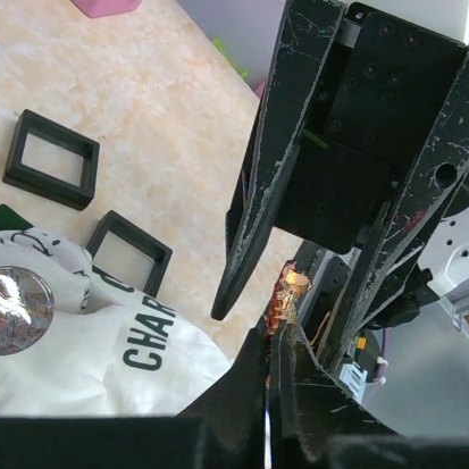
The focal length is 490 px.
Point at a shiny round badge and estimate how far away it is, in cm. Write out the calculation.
Pixel: (3, 309)
Endpoints: (3, 266), (3, 354)
Span in the image = 354 - 266 = 88 px
Physical span: about 4.3 cm
Depth = focal length * physical span / span in the image = 490 * 4.3 / 88 = 23.9 cm
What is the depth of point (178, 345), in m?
0.396
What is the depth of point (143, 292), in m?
0.402
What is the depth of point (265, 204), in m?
0.175
